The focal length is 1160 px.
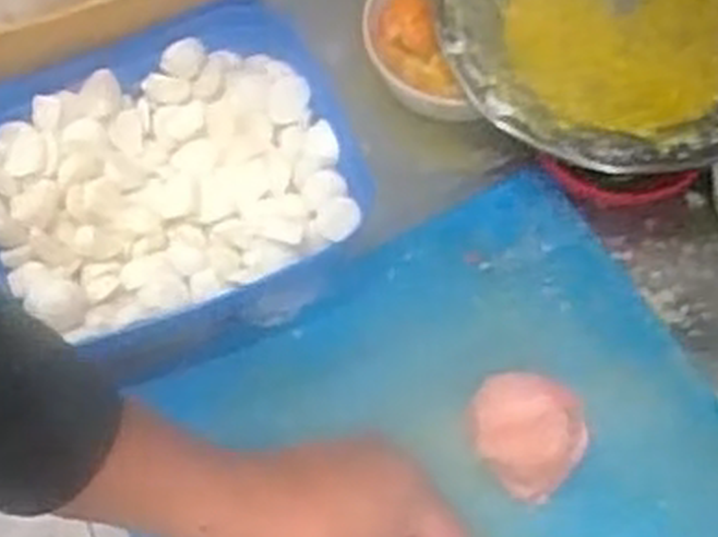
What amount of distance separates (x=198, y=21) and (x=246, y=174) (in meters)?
0.10

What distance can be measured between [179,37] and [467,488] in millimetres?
298

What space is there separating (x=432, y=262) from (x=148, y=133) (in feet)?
0.59

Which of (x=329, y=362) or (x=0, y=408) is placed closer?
(x=0, y=408)

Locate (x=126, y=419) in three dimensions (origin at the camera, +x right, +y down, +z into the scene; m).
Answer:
(-0.093, 0.060, 0.453)

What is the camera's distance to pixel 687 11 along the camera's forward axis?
0.67 metres

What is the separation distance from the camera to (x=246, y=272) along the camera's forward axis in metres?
0.62

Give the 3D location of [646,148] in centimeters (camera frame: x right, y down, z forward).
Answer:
(15.0, -6.2, 62.3)

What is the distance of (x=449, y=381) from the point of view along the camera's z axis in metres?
0.61

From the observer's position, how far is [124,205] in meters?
0.63

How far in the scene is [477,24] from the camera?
66.0 centimetres

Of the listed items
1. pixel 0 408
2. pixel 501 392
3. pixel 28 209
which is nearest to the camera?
pixel 0 408

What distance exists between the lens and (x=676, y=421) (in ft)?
1.99

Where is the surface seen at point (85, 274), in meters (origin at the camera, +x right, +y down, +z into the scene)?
(-0.148, 0.003, 0.619)

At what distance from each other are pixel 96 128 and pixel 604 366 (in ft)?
1.00

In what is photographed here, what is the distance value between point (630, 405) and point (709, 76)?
187 mm

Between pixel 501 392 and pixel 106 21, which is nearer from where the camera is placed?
pixel 501 392

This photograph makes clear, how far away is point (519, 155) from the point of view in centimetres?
69.6

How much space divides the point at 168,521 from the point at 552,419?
0.20m

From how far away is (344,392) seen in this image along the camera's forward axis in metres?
0.61

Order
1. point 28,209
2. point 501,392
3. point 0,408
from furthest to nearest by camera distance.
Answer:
point 28,209 > point 501,392 > point 0,408

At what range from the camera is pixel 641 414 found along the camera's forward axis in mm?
606

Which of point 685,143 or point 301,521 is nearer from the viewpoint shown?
point 301,521
